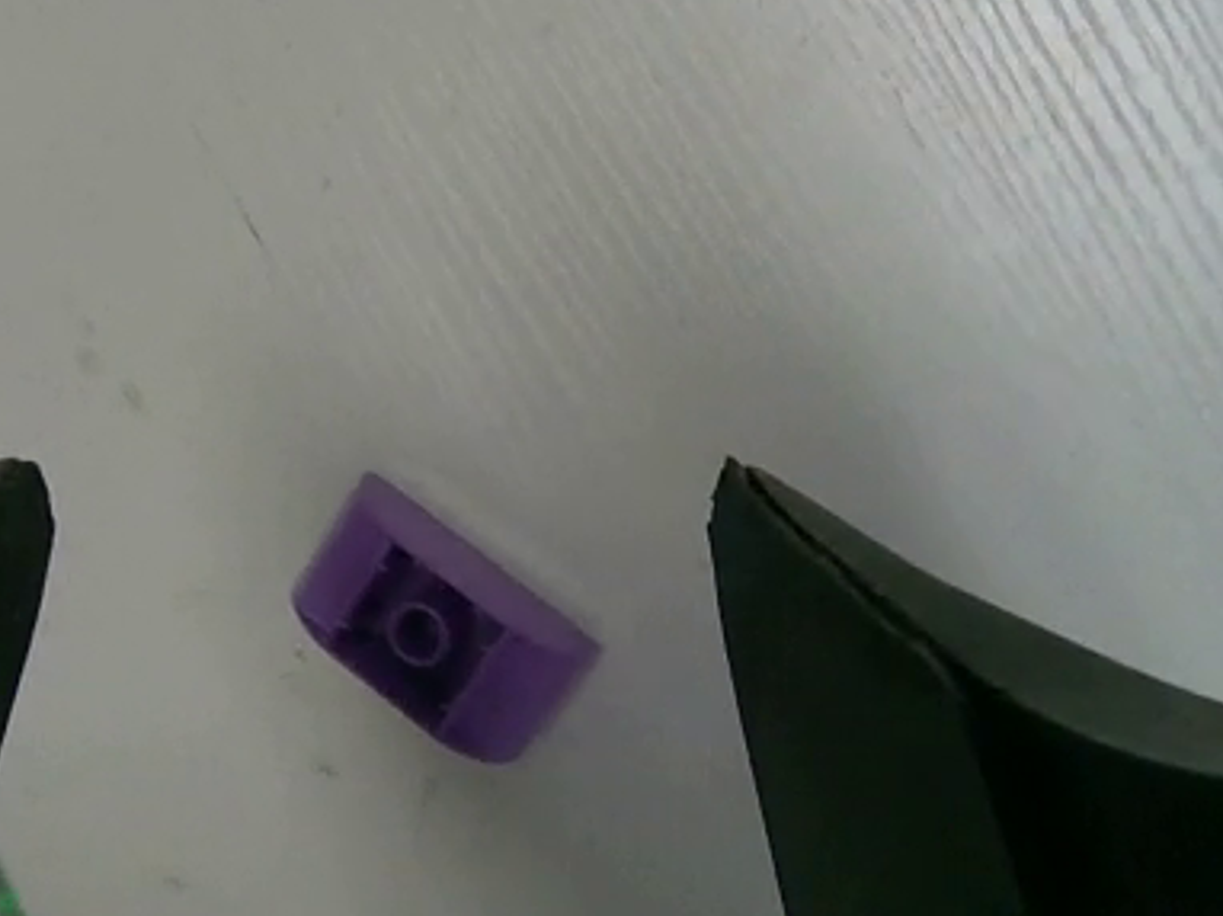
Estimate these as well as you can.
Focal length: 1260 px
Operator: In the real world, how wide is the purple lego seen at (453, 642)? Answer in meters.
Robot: 0.036 meters
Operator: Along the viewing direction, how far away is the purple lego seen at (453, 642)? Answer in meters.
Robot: 0.257 meters
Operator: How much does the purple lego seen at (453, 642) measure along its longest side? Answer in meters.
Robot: 0.060 meters
